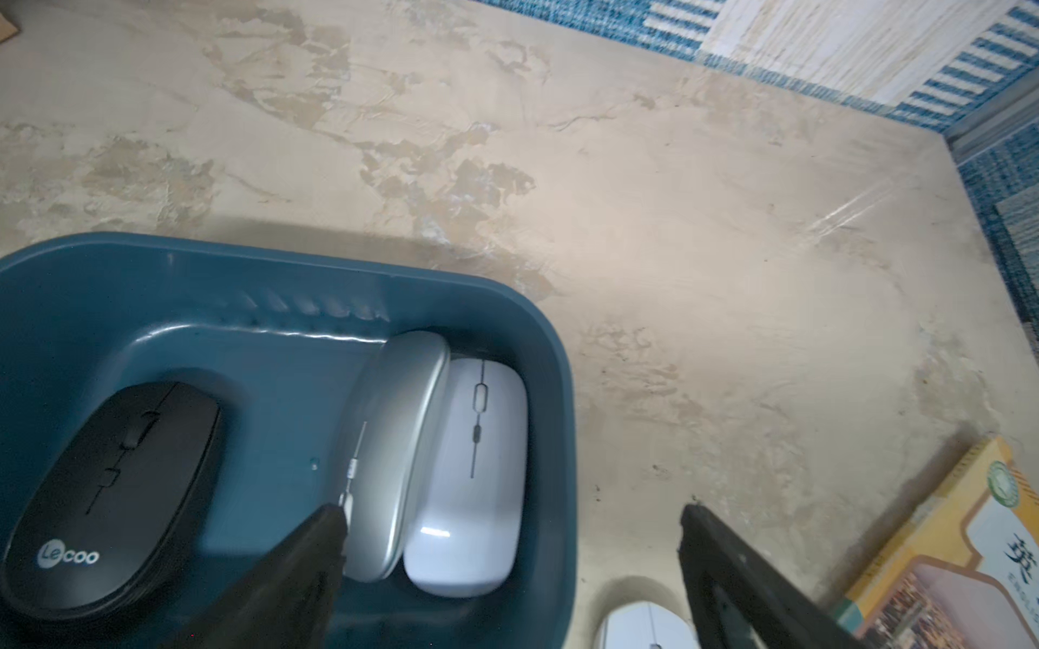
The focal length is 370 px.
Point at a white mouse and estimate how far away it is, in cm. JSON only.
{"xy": [460, 550], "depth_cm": 17.4}
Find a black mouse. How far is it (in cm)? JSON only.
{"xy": [103, 539], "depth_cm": 14.8}
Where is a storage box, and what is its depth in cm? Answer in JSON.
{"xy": [124, 309], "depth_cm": 18.4}
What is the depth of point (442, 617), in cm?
18.1
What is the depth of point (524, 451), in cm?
19.5
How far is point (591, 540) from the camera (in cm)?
21.1
